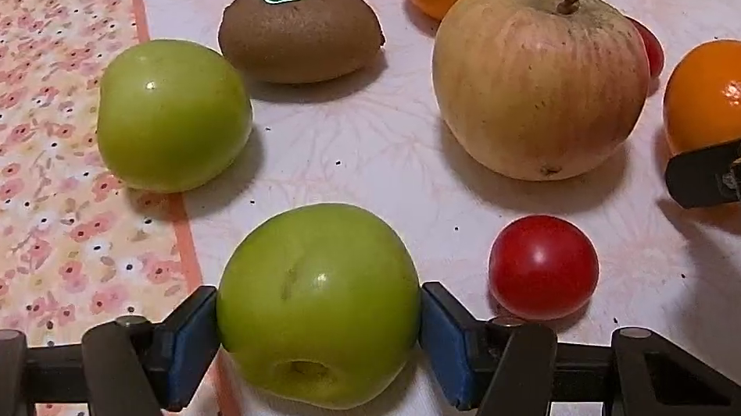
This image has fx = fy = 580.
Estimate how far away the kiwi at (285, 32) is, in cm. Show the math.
Real size: about 6.5 cm
Edges: (218, 32), (381, 32)
Size in the image = 381 - 218 = 163 px
Distance from the camera = focal length * real size / size in the image = 580 * 6.5 / 163 = 23.1 cm
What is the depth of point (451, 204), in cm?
19.8
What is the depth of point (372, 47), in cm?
23.0
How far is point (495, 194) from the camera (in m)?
0.20
